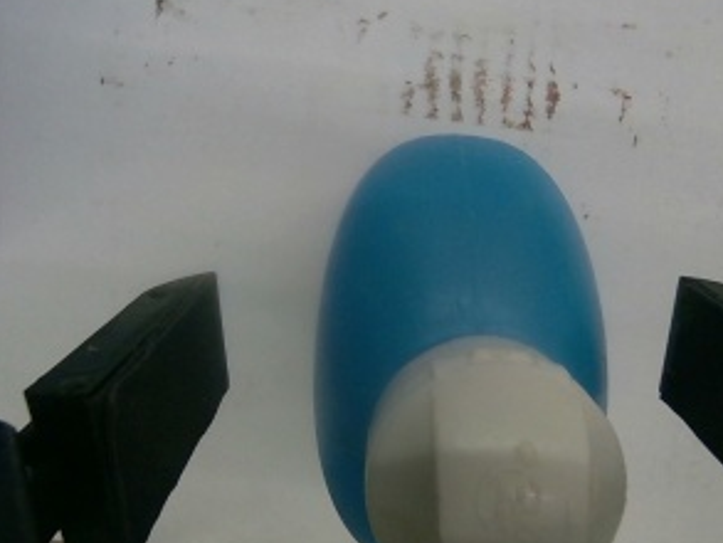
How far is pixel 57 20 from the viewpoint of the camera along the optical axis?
0.24 meters

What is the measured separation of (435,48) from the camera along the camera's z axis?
0.787ft

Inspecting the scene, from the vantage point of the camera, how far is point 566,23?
0.24 metres

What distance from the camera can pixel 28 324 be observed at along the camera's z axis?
10.18 inches

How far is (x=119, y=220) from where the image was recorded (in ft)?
0.83

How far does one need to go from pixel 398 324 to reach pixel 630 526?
0.25 meters

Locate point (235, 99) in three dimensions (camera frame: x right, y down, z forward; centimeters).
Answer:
(-5.7, -7.8, 24.5)

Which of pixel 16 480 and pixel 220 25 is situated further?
pixel 220 25

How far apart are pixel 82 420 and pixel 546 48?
0.794 feet

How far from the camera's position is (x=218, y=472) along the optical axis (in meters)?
0.27

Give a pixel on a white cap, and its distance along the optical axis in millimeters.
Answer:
(497, 455), 59 millimeters

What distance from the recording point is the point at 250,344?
25.7 cm

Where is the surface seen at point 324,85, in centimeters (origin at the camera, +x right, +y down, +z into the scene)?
(-1.7, -8.5, 24.3)

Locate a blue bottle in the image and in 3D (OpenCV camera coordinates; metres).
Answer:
[460, 290], at (0.015, 0.003, 0.081)

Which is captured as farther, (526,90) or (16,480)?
(526,90)

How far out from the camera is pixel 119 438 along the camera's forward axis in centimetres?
6.5

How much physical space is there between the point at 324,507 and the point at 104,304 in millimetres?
143

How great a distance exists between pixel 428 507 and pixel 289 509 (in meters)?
0.23
